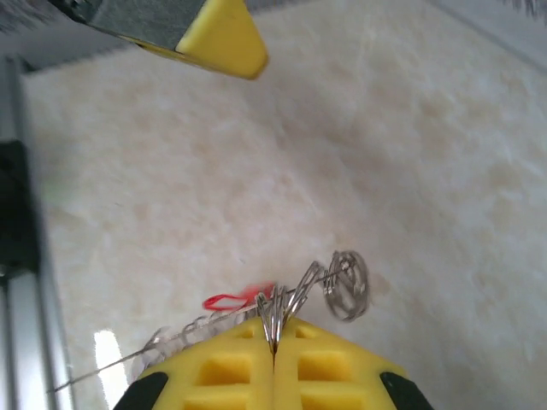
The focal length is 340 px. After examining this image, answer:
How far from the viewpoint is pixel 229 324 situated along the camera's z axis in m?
0.31

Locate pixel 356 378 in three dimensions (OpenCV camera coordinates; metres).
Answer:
(0.016, 0.032, 0.062)

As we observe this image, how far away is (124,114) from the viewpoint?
46.6 cm

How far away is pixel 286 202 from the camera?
1.251ft

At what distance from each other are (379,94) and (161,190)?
0.33 meters

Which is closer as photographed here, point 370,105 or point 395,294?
point 395,294

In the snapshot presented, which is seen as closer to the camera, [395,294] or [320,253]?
[395,294]

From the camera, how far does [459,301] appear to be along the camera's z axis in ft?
1.04

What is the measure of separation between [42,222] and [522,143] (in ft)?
1.93

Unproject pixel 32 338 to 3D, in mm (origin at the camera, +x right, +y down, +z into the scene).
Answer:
(-220, 118, 302)

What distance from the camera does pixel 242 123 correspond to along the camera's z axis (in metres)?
0.45

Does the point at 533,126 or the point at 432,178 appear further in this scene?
the point at 533,126

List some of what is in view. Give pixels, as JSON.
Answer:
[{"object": "keyring", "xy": [275, 309]}]

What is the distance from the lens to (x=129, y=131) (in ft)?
1.47

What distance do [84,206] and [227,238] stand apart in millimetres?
173

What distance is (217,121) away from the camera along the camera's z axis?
1.494ft

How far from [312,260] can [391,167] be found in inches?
6.25

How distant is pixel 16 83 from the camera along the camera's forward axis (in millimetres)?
506
